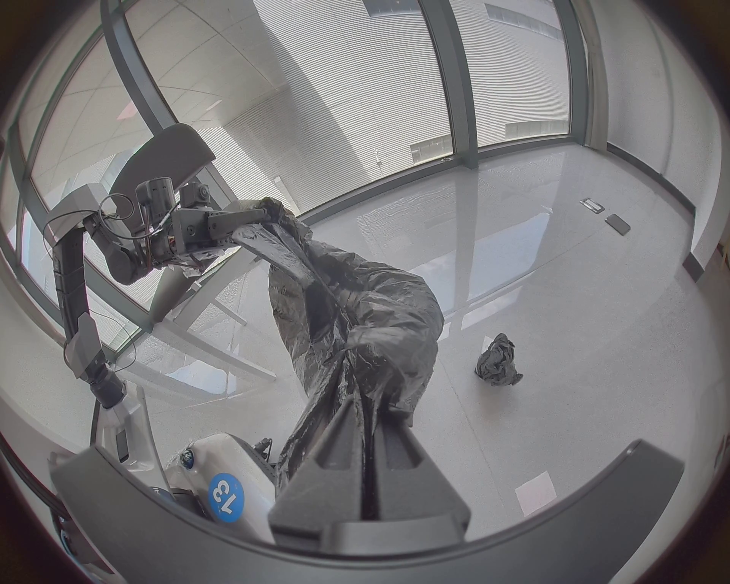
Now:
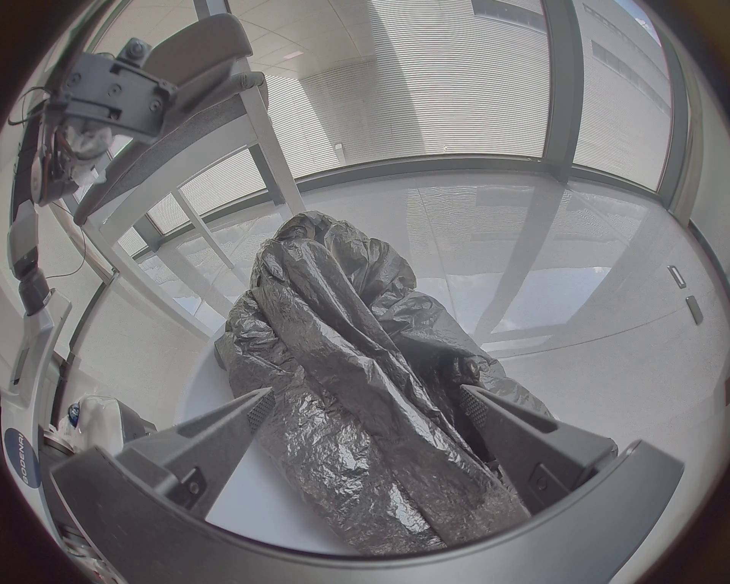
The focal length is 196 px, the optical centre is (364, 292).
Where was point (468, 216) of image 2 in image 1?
[405, 229]
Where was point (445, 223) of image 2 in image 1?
[390, 241]
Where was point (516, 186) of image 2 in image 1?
[437, 189]
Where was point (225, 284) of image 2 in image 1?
[247, 333]
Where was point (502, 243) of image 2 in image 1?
[431, 242]
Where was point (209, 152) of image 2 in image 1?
[248, 256]
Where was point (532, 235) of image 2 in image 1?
[452, 228]
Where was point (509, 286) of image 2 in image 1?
[440, 271]
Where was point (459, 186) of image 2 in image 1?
[394, 204]
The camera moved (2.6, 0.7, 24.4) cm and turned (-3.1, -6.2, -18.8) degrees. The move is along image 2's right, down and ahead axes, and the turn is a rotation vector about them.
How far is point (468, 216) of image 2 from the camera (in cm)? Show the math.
In image 1: (405, 229)
Lens distortion: too large to triangulate
Estimated depth ≈ 55.7 cm
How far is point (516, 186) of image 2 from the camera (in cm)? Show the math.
In image 1: (437, 189)
Lens distortion: too large to triangulate
Estimated depth ≈ 63.4 cm
